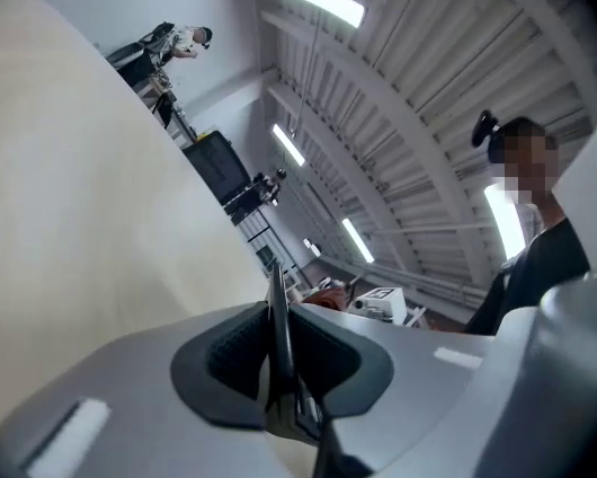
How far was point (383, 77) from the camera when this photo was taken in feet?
4.97

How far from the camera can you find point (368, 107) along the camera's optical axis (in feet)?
6.82

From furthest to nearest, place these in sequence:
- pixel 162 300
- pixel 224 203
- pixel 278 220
pixel 278 220 > pixel 224 203 > pixel 162 300

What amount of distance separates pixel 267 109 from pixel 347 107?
7.955 ft

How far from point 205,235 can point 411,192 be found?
10.382 feet

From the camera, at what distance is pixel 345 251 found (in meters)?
4.69

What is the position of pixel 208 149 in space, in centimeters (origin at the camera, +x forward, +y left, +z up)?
(100.9, 63.1, 63.9)

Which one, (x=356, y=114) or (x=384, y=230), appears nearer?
(x=356, y=114)

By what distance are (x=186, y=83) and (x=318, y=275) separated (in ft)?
17.05

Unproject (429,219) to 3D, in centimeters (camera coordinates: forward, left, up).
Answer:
(257.1, -224.1, 28.6)

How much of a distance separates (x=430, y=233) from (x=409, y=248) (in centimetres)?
66.1

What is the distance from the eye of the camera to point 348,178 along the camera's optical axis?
320.1 centimetres

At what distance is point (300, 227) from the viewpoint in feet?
15.08

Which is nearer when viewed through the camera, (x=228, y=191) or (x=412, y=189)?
(x=228, y=191)

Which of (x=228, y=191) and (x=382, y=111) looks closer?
(x=228, y=191)

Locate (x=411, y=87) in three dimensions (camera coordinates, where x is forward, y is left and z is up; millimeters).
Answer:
(1368, -1392, 1693)

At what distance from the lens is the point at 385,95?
1577mm

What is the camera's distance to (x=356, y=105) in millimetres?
2209

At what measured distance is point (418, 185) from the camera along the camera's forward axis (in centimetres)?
237.2

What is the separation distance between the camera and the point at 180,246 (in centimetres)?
22.0

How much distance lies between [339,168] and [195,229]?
134.20 inches

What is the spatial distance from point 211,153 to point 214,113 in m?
2.85

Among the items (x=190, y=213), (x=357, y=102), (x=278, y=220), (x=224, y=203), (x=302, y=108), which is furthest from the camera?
(x=278, y=220)
